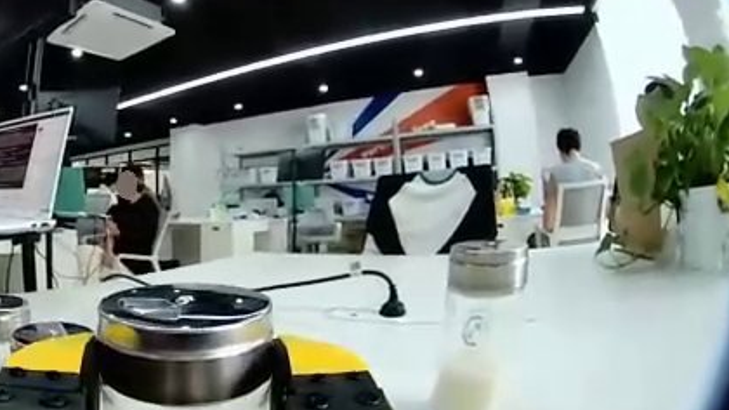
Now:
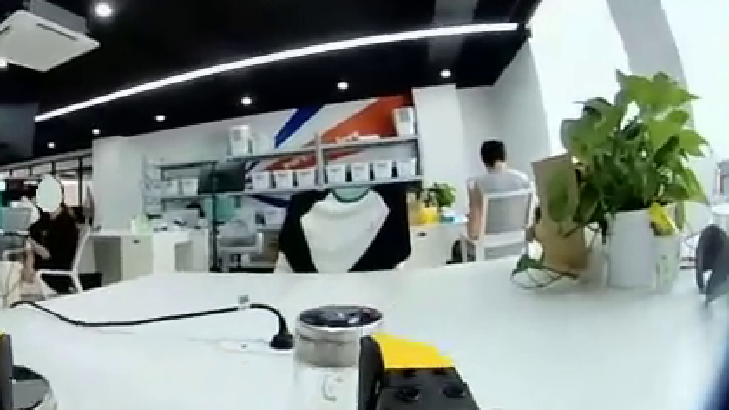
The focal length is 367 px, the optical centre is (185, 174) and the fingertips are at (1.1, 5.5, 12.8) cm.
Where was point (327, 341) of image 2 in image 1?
[481, 264]
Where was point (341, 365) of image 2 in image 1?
[493, 289]
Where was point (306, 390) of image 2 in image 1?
[455, 328]
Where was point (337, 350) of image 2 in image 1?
[491, 271]
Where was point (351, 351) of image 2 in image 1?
[505, 274]
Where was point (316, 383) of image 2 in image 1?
[460, 325]
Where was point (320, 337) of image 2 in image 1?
[474, 260]
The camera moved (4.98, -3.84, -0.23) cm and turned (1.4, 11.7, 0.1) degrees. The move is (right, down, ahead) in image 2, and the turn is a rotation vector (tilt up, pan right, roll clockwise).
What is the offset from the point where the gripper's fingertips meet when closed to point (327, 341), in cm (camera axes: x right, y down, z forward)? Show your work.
Same point in image 1: (481, 264)
Lens distortion: large, but it has little effect on this depth
Without the rotation = (481, 264) rotated by (-1.4, -11.7, -0.1) degrees = (375, 261)
Parallax in y = 261 - 341 = -80 px
Pixels from centre = 261 - 174 = 87 px
Depth = (focal length * move down - pixels from centre * move ahead) / parallax = (367 * (-3.84) - 87 * (-0.23)) / (-80) = (-1409.28 - (-20.01)) / (-80) = -1389.27 / (-80) = 17.4 cm
Right of the camera ≈ 7.7 cm
Down from the camera ≈ 9.0 cm
From the fingertips = (right, down, depth) - fingertips = (7.7, 9.0, 17.4) - (1.1, 5.5, 12.8) = (6.6, 3.5, 4.6) cm
Between the fingers? no
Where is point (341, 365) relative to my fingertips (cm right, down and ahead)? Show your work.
Same point in image 1: (493, 289)
Lens distortion: large, but it has little effect on this depth
Without the rotation = (493, 289) rotated by (-1.4, -11.7, -0.1) degrees = (384, 283)
Parallax in y = 283 - 365 = -82 px
Pixels from centre = 283 - 174 = 109 px
Depth = (focal length * move down - pixels from centre * move ahead) / parallax = (367 * (-3.84) - 109 * (-0.23)) / (-82) = (-1409.28 - (-25.07)) / (-82) = -1384.21 / (-82) = 16.9 cm
Right of the camera ≈ 8.6 cm
Down from the camera ≈ 10.5 cm
From the fingertips = (right, down, depth) - fingertips = (8.6, 10.5, 16.9) - (1.1, 5.5, 12.8) = (7.5, 5.0, 4.1) cm
Between the fingers? no
